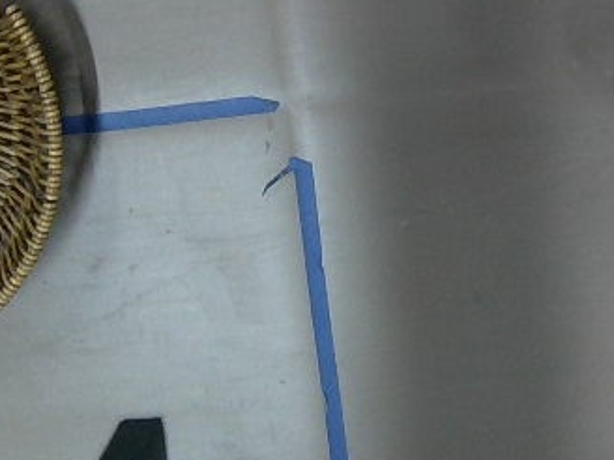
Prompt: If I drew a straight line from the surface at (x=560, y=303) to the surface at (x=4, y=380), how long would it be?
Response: 12.5 inches

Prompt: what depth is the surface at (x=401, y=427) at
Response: 20.1 inches

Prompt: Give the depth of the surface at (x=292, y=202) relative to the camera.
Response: 18.7 inches

